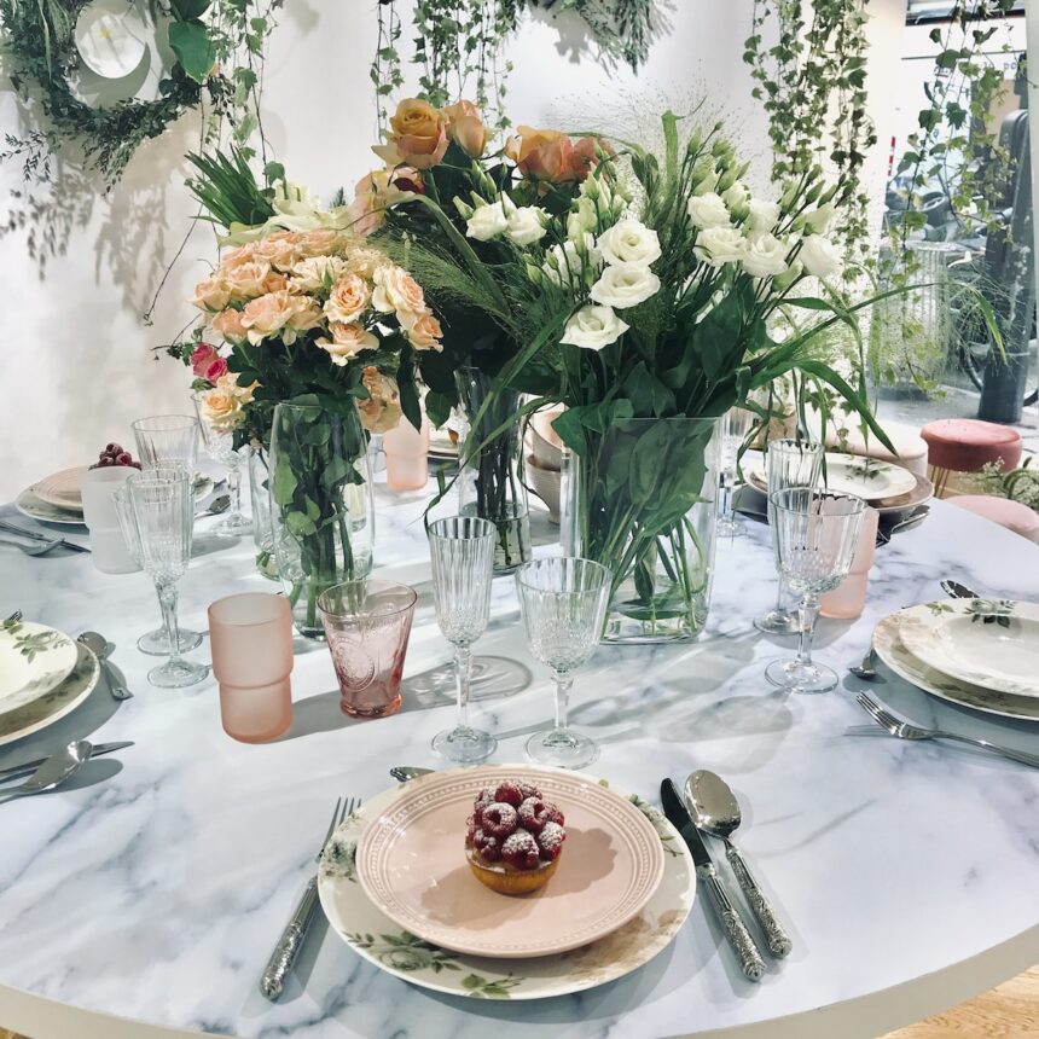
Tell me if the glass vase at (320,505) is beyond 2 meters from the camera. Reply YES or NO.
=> NO
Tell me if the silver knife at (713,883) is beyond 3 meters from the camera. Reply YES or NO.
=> NO
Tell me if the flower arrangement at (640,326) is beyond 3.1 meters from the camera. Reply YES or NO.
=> NO
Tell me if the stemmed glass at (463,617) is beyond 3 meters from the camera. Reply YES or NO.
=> NO
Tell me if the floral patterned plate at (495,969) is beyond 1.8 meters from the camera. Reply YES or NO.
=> NO
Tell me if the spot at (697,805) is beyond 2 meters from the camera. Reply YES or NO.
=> NO
